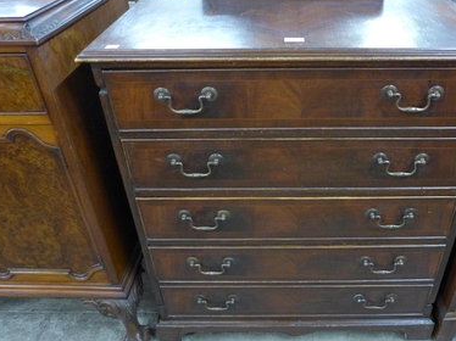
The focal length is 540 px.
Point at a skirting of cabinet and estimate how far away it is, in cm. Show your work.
Pixel: (293, 326)
Opposite edges: (156, 326), (432, 326)
Size in the image = 432 - 156 = 276 px
Actual size ≈ 71.3 cm
Depth = focal length × actual size / size in the image = 540 × 71.3 / 276 = 139.5 cm
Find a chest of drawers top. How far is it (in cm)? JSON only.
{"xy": [294, 32], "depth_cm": 105.4}
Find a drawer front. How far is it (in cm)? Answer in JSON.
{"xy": [295, 98], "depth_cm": 102.8}
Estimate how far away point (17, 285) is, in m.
1.295
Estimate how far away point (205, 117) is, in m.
1.040
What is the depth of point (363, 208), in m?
1.176
